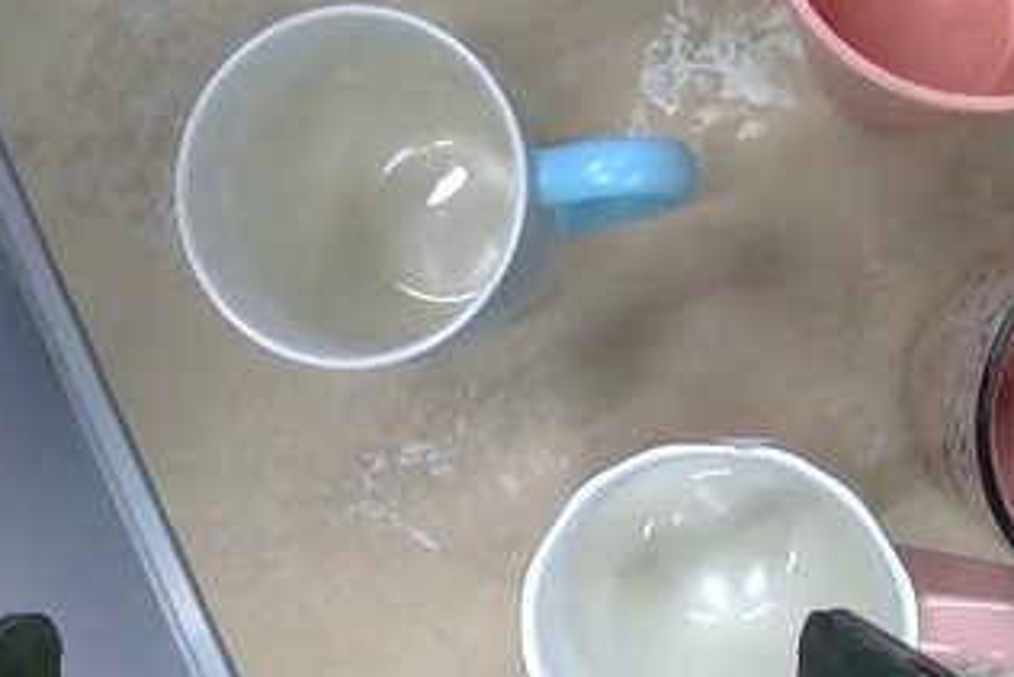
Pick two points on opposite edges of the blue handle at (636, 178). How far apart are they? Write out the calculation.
Physical size ~ 3.6 cm
Edges: (536, 196), (695, 169)
Size in the image = sqrt((695 - 536)**2 + (196 - 169)**2) = 161 px
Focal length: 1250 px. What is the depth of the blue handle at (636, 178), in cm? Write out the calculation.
Distance from the camera = focal length * physical size / size in the image = 1250 * 3.6 / 161 = 28.0 cm
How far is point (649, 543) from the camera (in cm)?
37.9
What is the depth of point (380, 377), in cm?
39.2
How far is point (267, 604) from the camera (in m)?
0.407
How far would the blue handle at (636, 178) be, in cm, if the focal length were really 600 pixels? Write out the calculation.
Distance from the camera = focal length * physical size / size in the image = 600 * 3.6 / 161 = 13.4 cm
